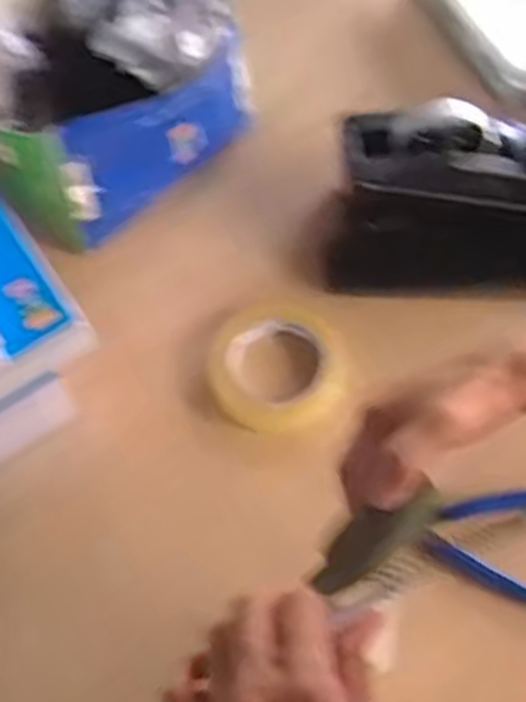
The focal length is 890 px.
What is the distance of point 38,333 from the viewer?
638mm

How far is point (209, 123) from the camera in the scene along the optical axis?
785 millimetres

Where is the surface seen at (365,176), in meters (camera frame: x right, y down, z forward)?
(0.088, -0.150, 0.755)

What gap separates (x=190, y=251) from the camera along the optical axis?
80.0cm

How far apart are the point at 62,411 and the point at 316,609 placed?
0.415 meters

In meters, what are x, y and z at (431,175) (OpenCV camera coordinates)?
(0.142, -0.148, 0.735)

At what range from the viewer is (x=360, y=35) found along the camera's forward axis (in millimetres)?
985

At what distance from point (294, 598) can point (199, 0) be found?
55.0 cm

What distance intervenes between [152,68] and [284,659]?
513 millimetres

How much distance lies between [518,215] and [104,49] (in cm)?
38.4

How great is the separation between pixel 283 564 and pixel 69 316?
282 millimetres

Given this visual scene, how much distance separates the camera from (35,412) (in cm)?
79.0

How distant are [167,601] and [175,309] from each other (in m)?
0.250

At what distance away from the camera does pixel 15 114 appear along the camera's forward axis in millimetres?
779

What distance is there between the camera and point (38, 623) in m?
0.792

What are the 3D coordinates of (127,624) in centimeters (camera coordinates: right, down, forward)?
(-11.4, 23.2, 79.8)

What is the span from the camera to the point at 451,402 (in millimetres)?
426

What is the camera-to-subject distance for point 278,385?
2.418 ft
